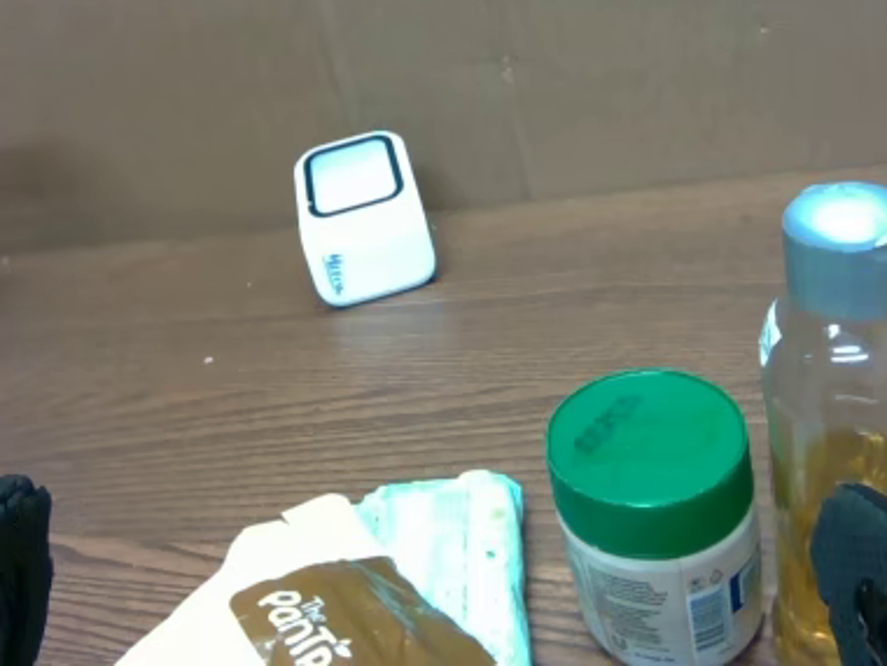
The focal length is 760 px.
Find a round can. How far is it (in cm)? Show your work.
Location: (645, 435)
Endpoints: (565, 531), (755, 507)
Size in the image = sqrt((755 - 565)**2 + (531 - 507)**2) = 192 px
Real size ~ 5.9 cm
Distance = focal length * real size / size in the image = 760 * 5.9 / 192 = 23.4 cm
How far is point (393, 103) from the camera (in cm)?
64.7
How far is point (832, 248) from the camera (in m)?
0.180
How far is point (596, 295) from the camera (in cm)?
48.9
